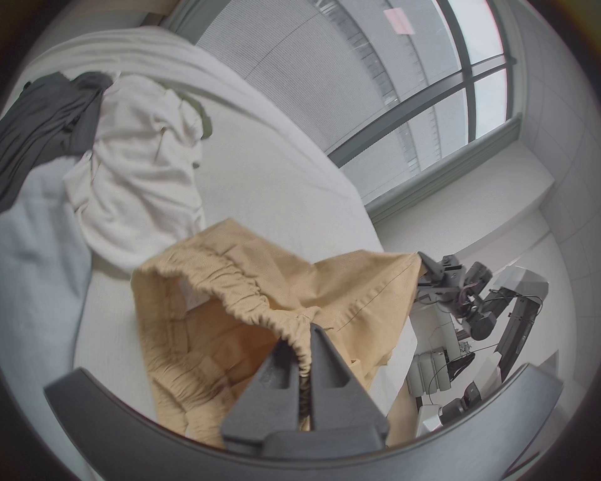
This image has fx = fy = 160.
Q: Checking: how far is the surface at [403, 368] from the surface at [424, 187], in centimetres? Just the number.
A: 181.6
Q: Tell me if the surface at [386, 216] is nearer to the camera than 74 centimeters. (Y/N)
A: N.
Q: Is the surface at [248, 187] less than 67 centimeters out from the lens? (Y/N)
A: Y.
